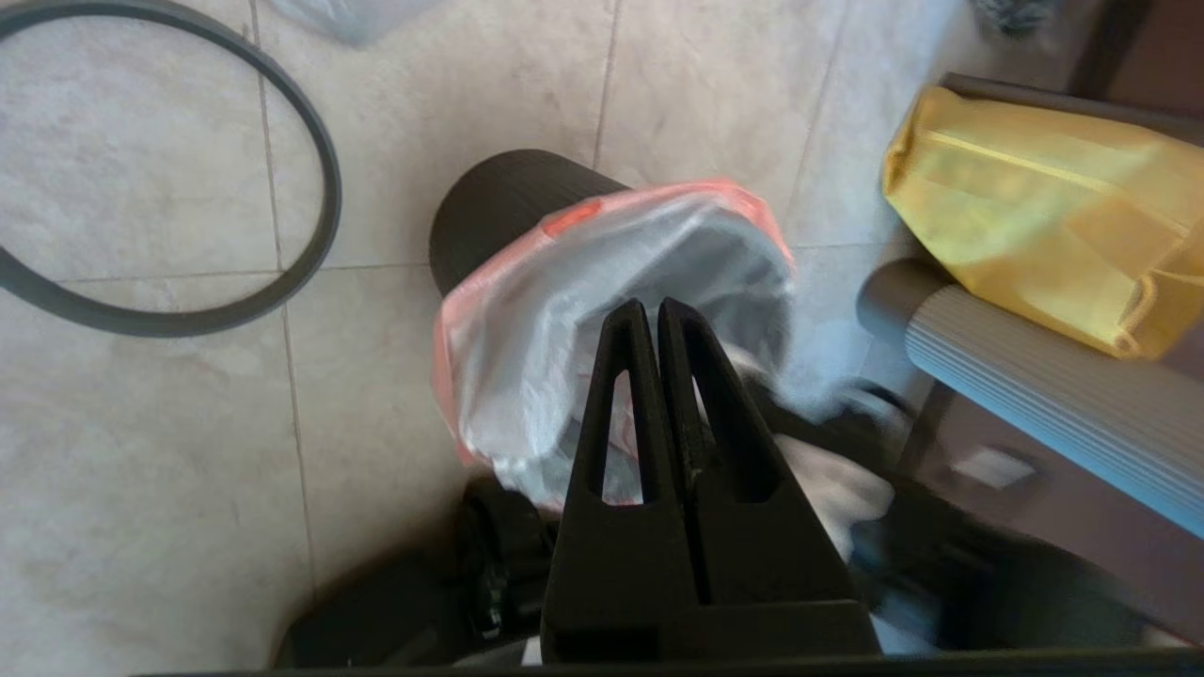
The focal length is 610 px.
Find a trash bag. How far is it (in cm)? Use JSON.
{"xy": [608, 250], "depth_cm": 35.6}
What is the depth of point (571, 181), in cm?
48.7
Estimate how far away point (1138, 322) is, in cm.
67.7
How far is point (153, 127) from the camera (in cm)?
45.8
